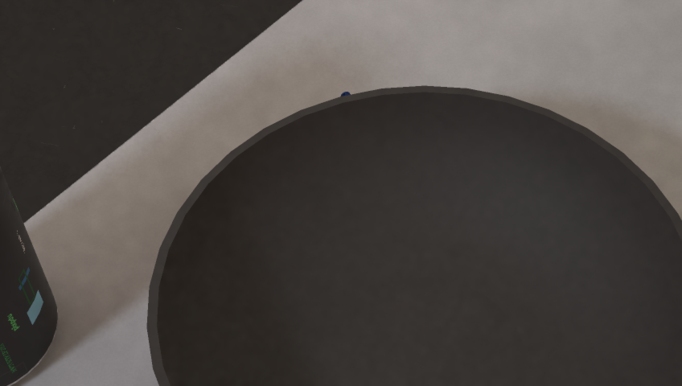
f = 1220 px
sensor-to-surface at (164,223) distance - 0.445 m
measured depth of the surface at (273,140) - 0.409 m
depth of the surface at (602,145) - 0.397 m
